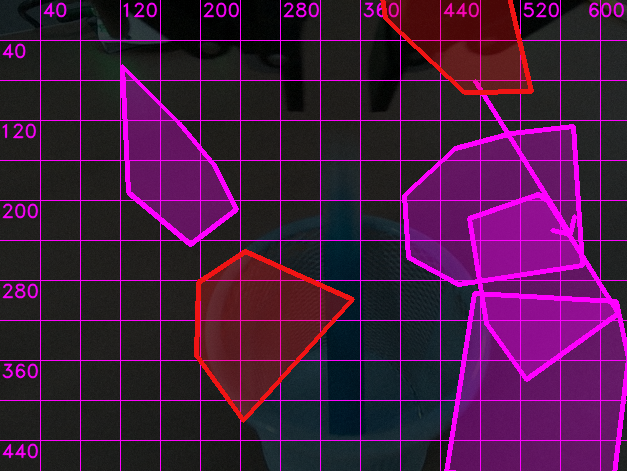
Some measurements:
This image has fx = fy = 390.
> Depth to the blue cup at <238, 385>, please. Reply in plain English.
That's 11.5 cm.
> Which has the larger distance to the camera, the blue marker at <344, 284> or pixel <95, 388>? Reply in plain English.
It would be pixel <95, 388>.
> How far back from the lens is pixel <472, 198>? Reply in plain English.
31.0 cm, roughly.
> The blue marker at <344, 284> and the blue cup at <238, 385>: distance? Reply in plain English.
Around 5.2 cm.
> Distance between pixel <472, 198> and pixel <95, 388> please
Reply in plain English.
I get 28.6 cm.
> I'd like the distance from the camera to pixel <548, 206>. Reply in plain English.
It's 30.0 cm away.
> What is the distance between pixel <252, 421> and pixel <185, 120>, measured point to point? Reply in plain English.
36.7 cm
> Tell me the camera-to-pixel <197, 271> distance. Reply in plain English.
26.6 cm, roughly.
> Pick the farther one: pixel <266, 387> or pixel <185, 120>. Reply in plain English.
I think pixel <185, 120>.
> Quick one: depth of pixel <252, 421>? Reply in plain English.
10.7 cm from the camera.
